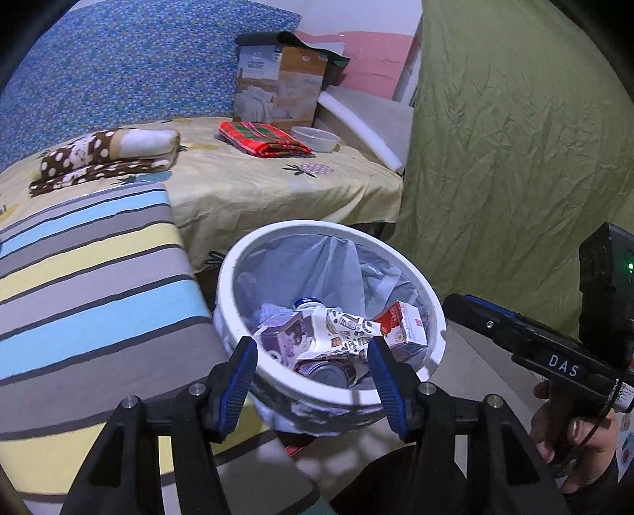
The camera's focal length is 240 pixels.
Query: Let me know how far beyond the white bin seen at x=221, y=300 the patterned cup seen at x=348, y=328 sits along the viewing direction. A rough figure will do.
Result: 67 mm
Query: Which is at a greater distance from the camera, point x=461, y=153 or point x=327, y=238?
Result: point x=461, y=153
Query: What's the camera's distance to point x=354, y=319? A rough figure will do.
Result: 256 mm
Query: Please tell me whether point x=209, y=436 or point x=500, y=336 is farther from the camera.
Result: point x=500, y=336
